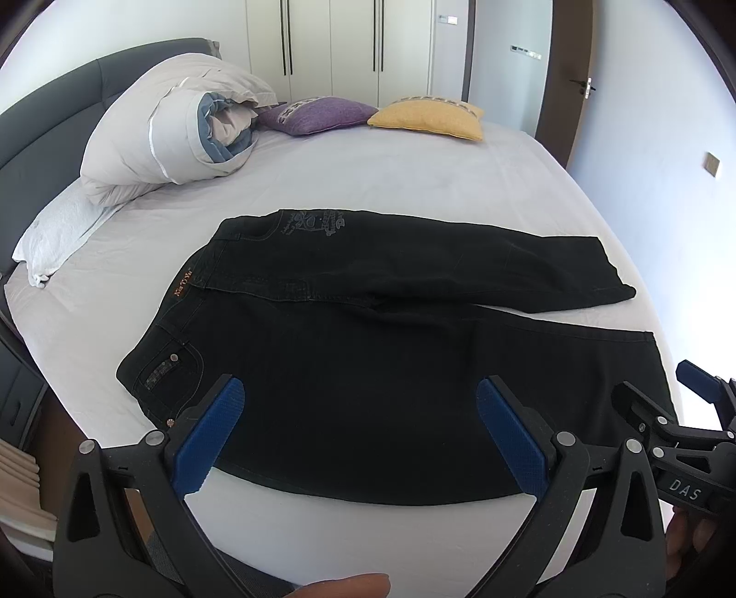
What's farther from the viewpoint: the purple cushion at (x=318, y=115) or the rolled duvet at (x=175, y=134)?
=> The purple cushion sits farther back.
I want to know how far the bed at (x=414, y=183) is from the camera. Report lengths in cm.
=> It's about 57.8 cm away.
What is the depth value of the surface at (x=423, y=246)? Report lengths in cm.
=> The surface at (x=423, y=246) sits about 41.3 cm away.
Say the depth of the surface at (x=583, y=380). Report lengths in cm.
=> I'd say 24.8 cm.
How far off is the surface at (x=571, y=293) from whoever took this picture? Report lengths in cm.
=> 33.5 cm, roughly.
